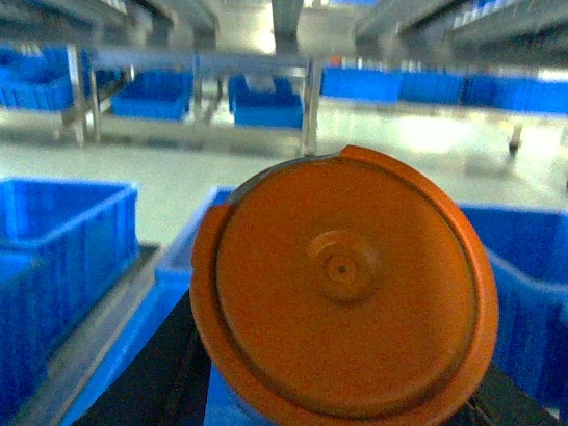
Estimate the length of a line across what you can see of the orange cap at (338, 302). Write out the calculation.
Physical span ≈ 4.6 cm
Edge pixels: (203, 341), (487, 261)
Span in the image = √((487 − 203)² + (341 − 261)²) = 295 px
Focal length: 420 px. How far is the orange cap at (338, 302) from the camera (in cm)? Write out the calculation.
Distance from the camera = focal length × physical span / span in the image = 420 × 4.6 / 295 = 6.5 cm
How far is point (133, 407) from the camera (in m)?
0.061
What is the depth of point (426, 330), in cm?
6.3
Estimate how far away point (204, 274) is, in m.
0.067
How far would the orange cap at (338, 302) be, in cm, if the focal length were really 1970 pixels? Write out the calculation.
Distance from the camera = focal length × physical span / span in the image = 1970 × 4.6 / 295 = 30.7 cm
